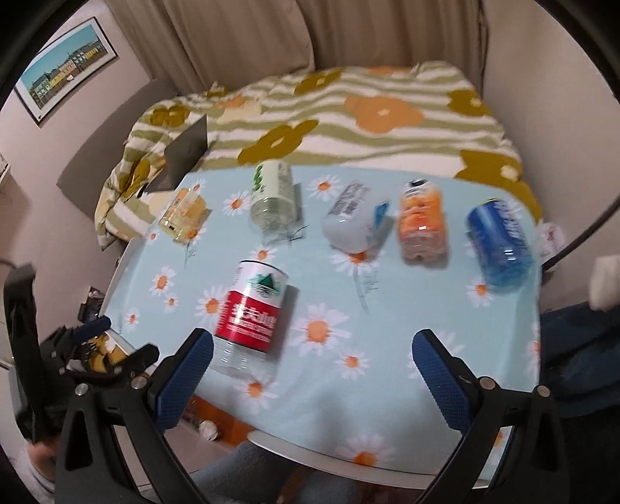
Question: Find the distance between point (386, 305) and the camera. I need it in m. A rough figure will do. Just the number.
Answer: 0.26

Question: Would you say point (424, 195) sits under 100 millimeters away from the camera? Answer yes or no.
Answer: no

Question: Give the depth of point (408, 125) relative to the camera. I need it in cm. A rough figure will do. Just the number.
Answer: 66

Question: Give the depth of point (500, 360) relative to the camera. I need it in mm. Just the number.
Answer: 188

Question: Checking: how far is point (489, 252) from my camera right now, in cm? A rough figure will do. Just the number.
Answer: 21

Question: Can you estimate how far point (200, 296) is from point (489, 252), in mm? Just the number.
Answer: 385

